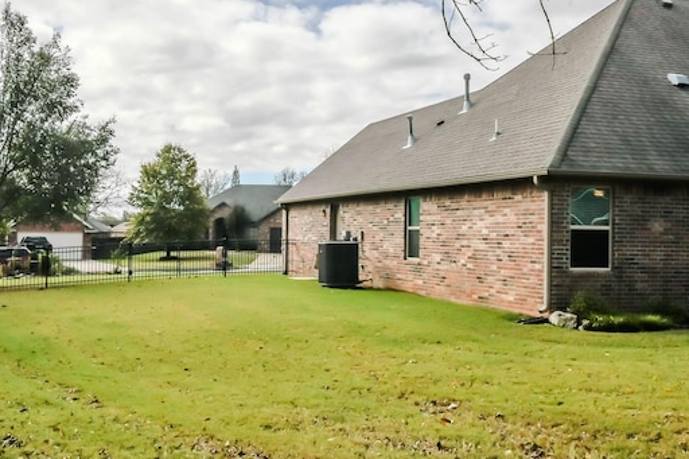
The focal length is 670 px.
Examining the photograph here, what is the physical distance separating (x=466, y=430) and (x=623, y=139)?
29.8 feet

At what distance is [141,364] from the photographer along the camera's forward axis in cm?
949

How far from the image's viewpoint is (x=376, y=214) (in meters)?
19.5

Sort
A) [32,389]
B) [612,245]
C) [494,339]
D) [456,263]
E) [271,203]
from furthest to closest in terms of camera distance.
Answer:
[271,203] → [456,263] → [612,245] → [494,339] → [32,389]

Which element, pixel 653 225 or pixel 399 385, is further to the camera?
pixel 653 225

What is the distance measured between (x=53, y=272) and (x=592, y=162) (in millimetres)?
24529

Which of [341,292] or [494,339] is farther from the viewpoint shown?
[341,292]

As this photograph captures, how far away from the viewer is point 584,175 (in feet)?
41.2

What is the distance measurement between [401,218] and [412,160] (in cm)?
214

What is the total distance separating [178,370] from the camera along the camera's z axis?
29.7 ft

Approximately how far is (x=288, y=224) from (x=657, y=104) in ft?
52.1

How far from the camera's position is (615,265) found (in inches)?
517

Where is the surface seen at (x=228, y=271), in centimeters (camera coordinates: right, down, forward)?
(-490, 176, 2807)

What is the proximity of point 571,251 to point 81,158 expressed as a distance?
691 inches

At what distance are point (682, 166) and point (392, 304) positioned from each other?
20.9 feet

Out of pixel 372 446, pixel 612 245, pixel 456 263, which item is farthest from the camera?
pixel 456 263

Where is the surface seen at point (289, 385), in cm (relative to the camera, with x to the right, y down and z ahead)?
(-66, 189, 810)

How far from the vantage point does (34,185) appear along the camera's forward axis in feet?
76.6

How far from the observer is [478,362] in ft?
30.4

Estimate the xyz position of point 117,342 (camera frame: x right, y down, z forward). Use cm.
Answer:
(-381, 190, 1116)

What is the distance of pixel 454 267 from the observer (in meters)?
15.6

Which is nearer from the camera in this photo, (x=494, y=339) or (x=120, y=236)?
(x=494, y=339)

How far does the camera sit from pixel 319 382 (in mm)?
8264
